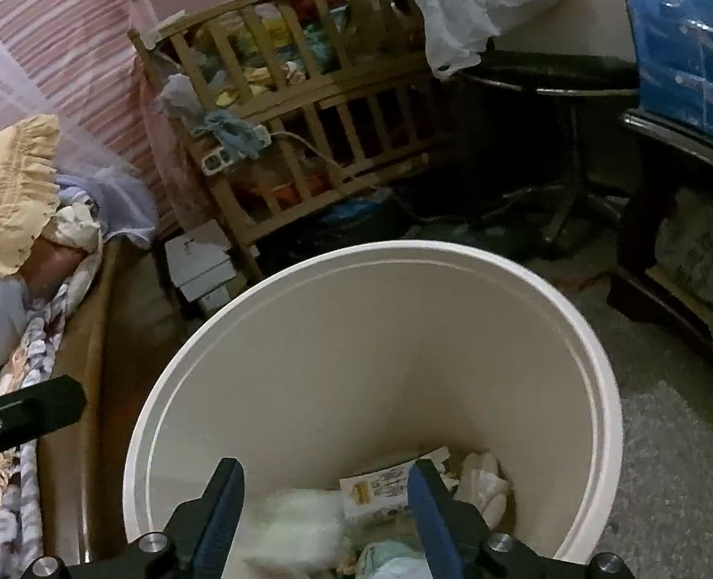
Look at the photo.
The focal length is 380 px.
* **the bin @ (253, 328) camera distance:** 27 centimeters
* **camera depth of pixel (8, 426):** 8 centimeters
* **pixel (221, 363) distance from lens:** 26 centimeters
